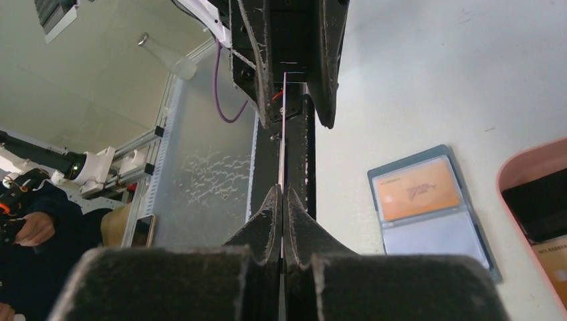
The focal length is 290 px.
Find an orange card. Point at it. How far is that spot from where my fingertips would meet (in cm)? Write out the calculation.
Where the fingertips would meet: at (282, 193), depth: about 14.9 cm
Orange card: at (418, 190), depth: about 34.4 cm
Ahead = object depth - fingertip depth = 34.4 - 14.9 = 19.5 cm
Right of the fingertips: about 16.0 cm
Down from the fingertips: about 2.0 cm
Straight-line distance = sqrt(ahead^2 + right^2 + down^2) = sqrt(19.5^2 + 16.0^2 + 2.0^2) = 25.3 cm
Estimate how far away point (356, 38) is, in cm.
52.4
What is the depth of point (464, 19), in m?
0.41
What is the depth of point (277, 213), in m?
0.11
